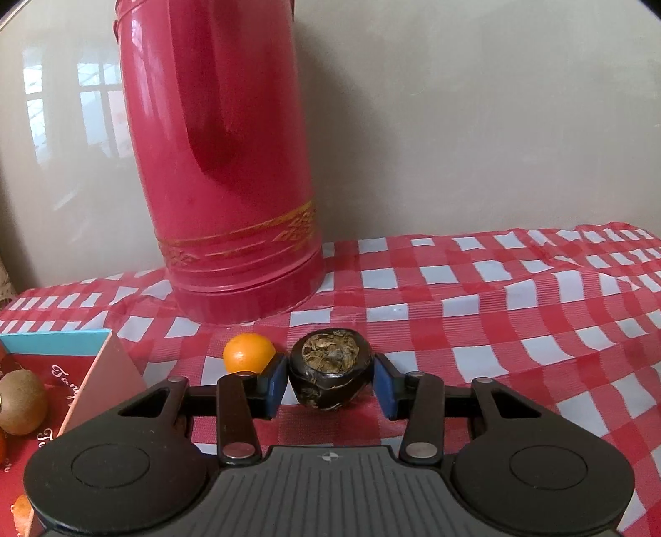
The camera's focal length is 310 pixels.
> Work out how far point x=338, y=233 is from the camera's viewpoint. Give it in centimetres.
Around 37.1 centimetres.
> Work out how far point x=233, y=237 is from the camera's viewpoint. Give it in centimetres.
Around 20.9 centimetres.
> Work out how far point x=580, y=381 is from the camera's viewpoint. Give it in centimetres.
Around 14.7 centimetres.
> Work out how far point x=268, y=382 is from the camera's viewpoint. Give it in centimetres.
Around 10.5 centimetres.
